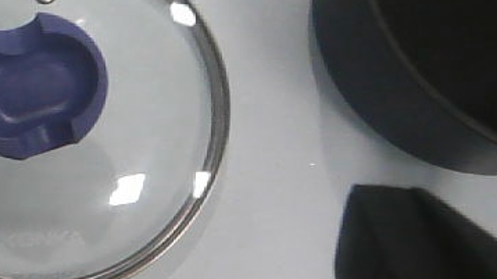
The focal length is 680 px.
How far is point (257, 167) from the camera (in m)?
0.323
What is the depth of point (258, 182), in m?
0.322
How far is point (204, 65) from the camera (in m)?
0.333
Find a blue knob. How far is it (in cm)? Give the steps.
Position in the image: (29, 82)
Edges: (14, 28), (47, 150)
Apparent size = sqrt((47 - 14)**2 + (150 - 28)**2) = 126 px
Real size ~ 5.2 cm
Distance from the camera = focal length * real size / apparent size = 680 * 5.2 / 126 = 28.1 cm
